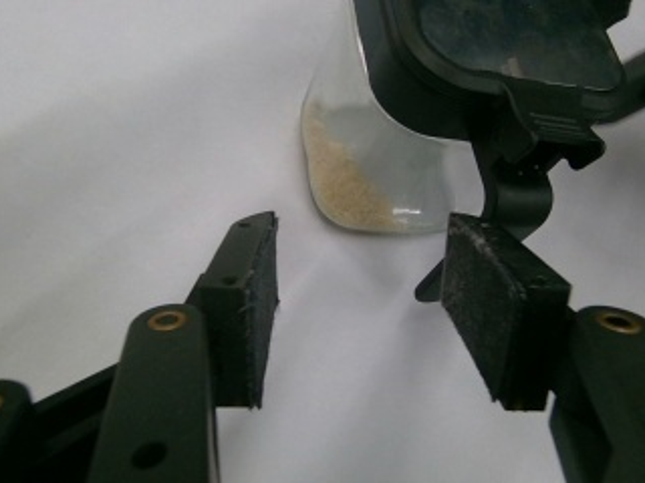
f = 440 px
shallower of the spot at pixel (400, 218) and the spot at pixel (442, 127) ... the spot at pixel (442, 127)
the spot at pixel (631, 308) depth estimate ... 0.213 metres
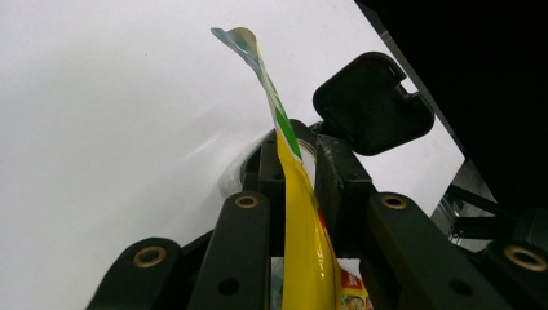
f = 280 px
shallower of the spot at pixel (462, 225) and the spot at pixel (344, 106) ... the spot at pixel (344, 106)
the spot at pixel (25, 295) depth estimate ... 0.201 metres
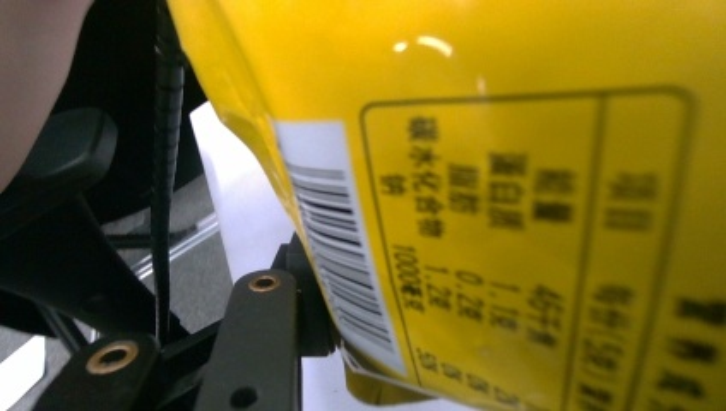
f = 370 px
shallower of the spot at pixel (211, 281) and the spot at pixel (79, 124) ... the spot at pixel (79, 124)
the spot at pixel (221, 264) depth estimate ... 1.205 metres
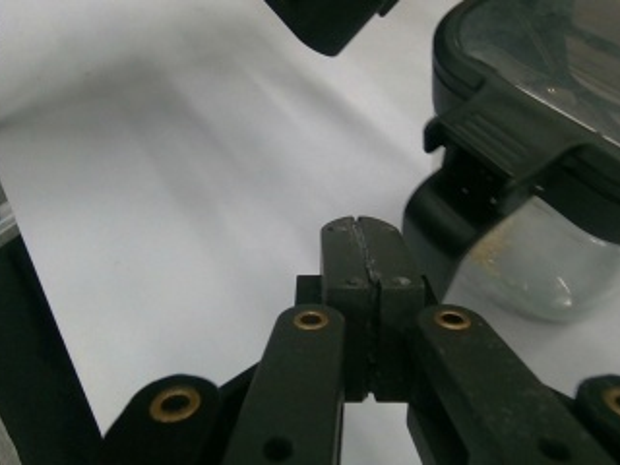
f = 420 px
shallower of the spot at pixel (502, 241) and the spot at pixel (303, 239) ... the spot at pixel (502, 241)
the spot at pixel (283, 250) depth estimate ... 0.184 metres
